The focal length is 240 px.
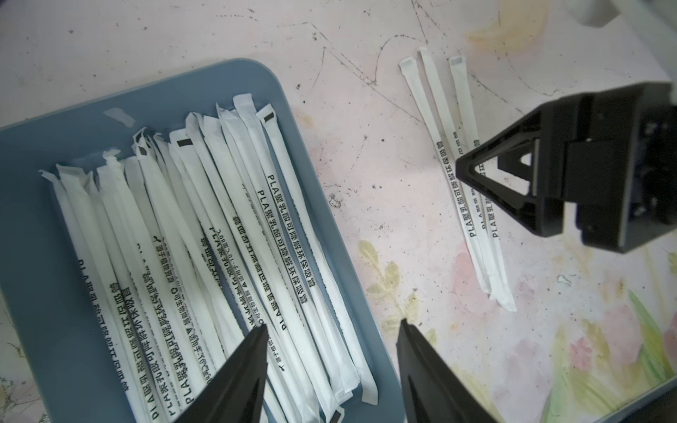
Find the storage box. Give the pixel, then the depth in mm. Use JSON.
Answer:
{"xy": [55, 128], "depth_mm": 147}

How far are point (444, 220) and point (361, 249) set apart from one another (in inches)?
3.26

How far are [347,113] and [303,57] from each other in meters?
0.061

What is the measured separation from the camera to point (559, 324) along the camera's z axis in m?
0.233

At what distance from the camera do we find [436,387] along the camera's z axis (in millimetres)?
67

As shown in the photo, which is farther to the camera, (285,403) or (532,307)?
(532,307)

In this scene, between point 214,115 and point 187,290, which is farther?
point 214,115

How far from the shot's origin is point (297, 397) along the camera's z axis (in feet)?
0.596

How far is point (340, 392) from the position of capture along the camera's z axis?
18.7 centimetres

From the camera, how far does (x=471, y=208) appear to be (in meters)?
0.226

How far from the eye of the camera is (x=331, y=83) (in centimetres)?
21.5

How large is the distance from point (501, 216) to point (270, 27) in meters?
0.271

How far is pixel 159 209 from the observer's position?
0.173 m

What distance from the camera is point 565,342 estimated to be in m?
0.232

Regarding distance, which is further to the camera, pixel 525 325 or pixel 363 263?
pixel 525 325

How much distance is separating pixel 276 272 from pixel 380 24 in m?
0.233

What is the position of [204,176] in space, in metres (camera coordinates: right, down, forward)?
(-0.101, -0.022, 0.184)

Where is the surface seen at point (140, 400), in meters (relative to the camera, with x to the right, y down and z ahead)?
(-0.132, 0.124, 0.161)
